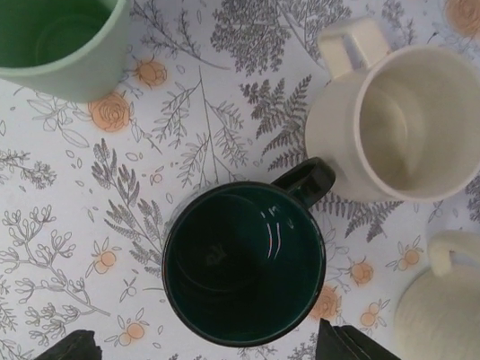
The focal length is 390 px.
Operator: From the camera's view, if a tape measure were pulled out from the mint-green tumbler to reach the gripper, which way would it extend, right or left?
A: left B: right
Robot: B
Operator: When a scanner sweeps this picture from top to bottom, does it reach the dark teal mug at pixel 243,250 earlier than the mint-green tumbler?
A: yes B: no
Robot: B
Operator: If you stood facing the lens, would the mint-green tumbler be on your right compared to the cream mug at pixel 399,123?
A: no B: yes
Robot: B
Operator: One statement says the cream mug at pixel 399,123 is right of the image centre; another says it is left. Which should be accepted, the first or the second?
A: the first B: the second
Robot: A
